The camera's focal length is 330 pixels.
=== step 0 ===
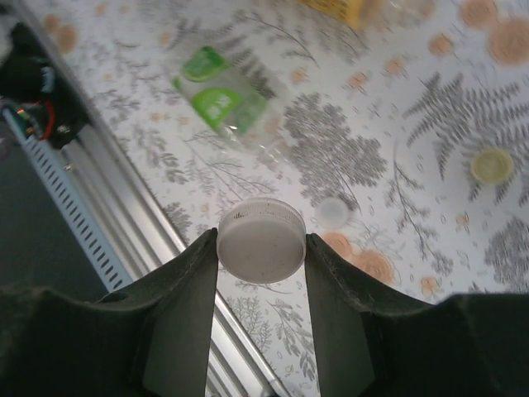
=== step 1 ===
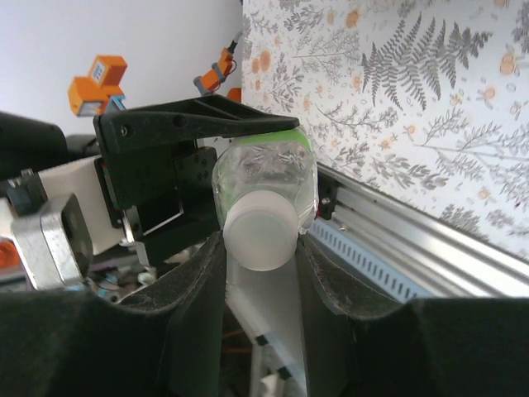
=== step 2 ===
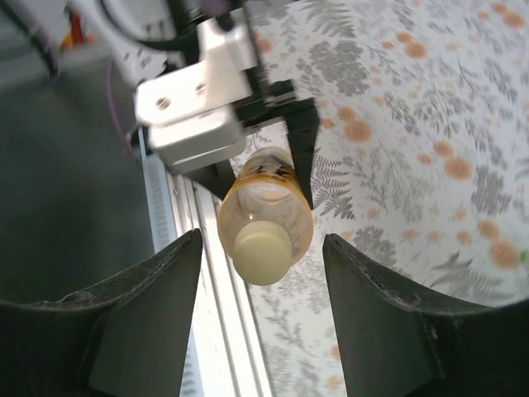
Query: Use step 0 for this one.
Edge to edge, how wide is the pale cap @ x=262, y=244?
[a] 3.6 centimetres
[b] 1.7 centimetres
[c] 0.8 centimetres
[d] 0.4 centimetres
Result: [a]
